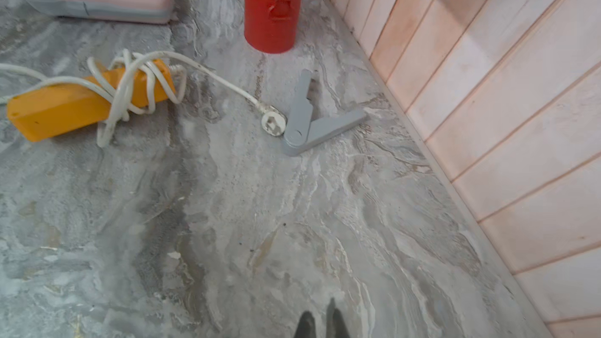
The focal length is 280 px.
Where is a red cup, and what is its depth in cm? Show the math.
Location: (272, 1)
Endpoints: (245, 6), (298, 14)
Size in the image = sqrt((298 - 245)^2 + (14 - 6)^2) = 54 px
Real size ≈ 8.4 cm
Distance = focal length * real size / size in the image = 280 * 8.4 / 54 = 43.6 cm
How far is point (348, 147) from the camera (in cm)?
43.0
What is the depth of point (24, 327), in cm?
25.2
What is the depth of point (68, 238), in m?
0.293
